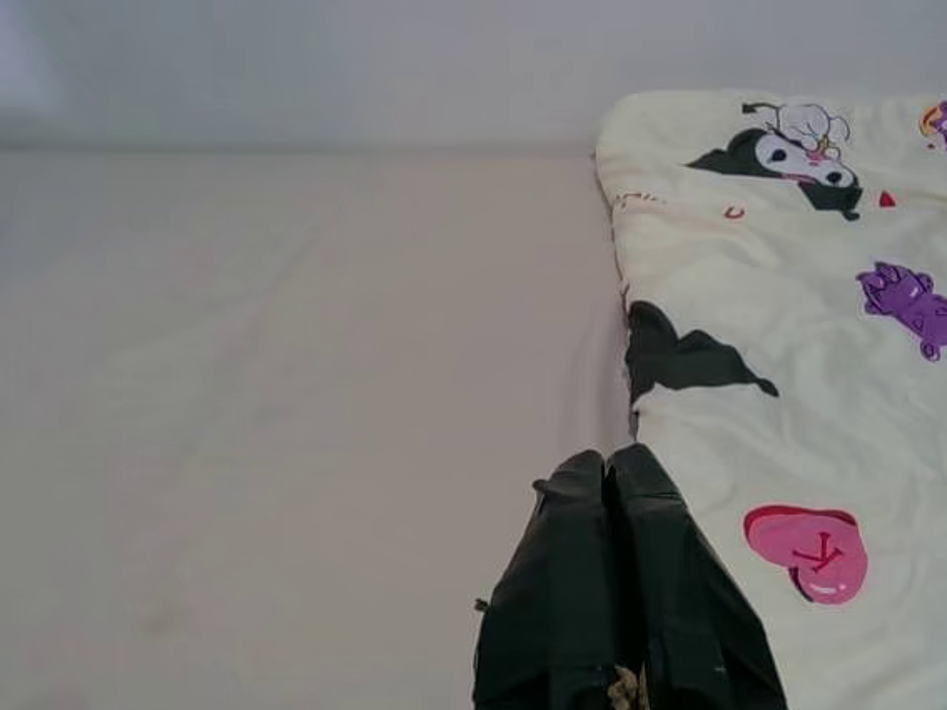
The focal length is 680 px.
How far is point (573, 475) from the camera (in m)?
0.10
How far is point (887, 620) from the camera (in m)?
0.35
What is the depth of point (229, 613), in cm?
42.5
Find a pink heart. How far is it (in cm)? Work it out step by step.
Position in the image: (814, 543)
Edge pixels: (754, 550), (868, 560)
Size in pixels = sqrt((868 - 754)^2 + (560 - 550)^2) = 114 px
True size: about 6.4 cm
Depth = focal length * true size / size in pixels = 680 * 6.4 / 114 = 38.2 cm
